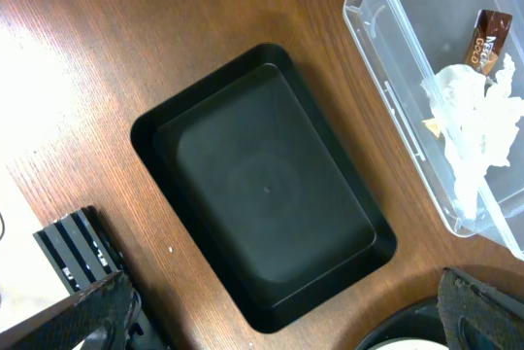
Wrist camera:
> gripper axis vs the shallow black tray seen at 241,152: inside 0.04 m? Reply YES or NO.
NO
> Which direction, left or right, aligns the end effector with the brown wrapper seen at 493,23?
right
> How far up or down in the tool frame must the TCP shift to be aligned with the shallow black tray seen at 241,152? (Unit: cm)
6.3 cm down
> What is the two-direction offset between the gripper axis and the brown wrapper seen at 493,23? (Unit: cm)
23.4 cm right, 7.1 cm up
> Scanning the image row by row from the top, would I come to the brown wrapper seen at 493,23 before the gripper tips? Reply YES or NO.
YES
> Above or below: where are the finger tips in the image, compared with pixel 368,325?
above
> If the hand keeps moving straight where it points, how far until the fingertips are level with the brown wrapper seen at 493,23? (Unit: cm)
32.4 cm
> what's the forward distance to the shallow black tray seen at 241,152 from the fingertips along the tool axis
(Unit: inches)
10.5 in
